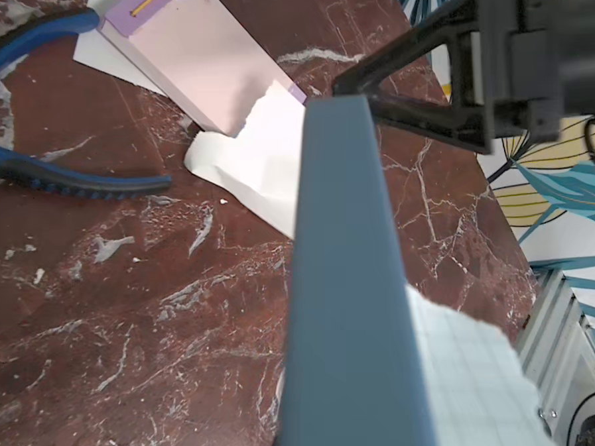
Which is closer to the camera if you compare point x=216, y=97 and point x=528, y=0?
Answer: point x=528, y=0
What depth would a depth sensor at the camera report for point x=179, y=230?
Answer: Approximately 31.0 cm.
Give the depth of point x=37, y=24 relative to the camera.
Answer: Approximately 26.8 cm.
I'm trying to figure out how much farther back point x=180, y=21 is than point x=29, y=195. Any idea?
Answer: By about 7.0 cm.
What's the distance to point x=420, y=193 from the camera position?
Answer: Looks like 48.6 cm.
